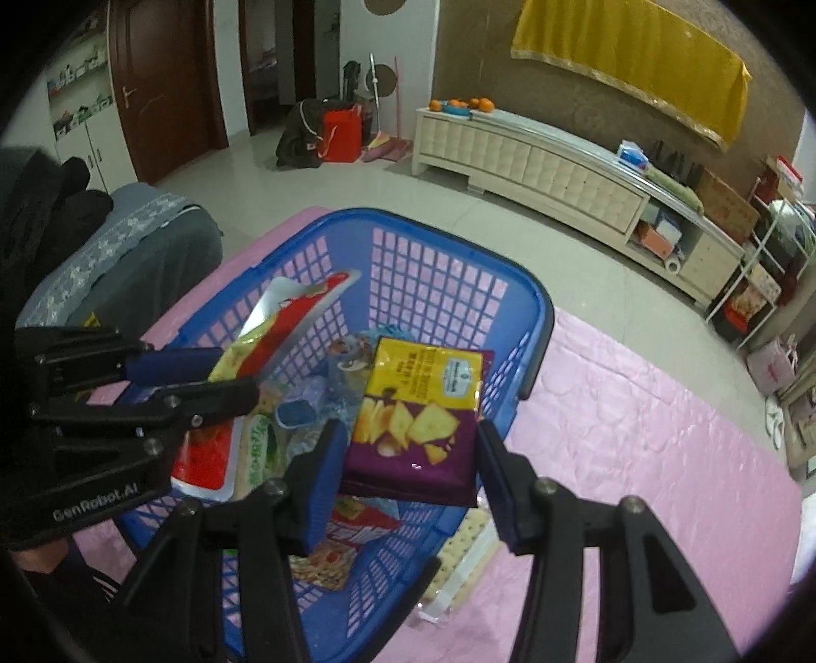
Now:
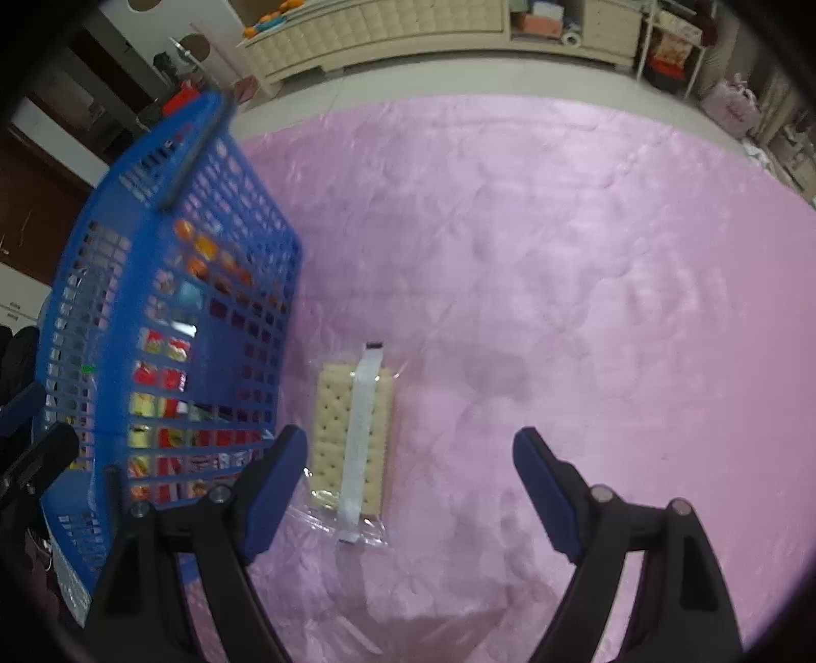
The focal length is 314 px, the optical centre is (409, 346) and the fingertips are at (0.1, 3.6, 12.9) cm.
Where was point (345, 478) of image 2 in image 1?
[450, 581]
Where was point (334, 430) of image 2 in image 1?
[456, 547]
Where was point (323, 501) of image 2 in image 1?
[429, 594]
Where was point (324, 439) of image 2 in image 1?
[446, 551]
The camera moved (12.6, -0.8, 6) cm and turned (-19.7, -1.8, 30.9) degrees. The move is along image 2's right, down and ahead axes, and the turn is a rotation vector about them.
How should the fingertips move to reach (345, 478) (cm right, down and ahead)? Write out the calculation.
Same point in image 1: (450, 581)
Lens distortion: too large to triangulate
Estimated depth ≈ 14.7 cm
Right of the camera ≈ -3.3 cm
Down from the camera ≈ 6.7 cm
From the fingertips = (right, down, depth) − fingertips = (-3.3, 6.7, 14.7) − (0.1, 3.6, 12.9) = (-3.4, 3.1, 1.8) cm
Is that point where the fingertips would close? no
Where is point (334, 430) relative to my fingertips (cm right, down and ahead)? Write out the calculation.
Same point in image 1: (456, 547)
Lens distortion: too large to triangulate
Estimated depth ≈ 14.8 cm
Right of the camera ≈ -3.7 cm
Down from the camera ≈ 4.1 cm
From the fingertips = (right, down, depth) − fingertips = (-3.7, 4.1, 14.8) − (0.1, 3.6, 12.9) = (-3.8, 0.5, 1.9) cm
Is that point where the fingertips would close? no
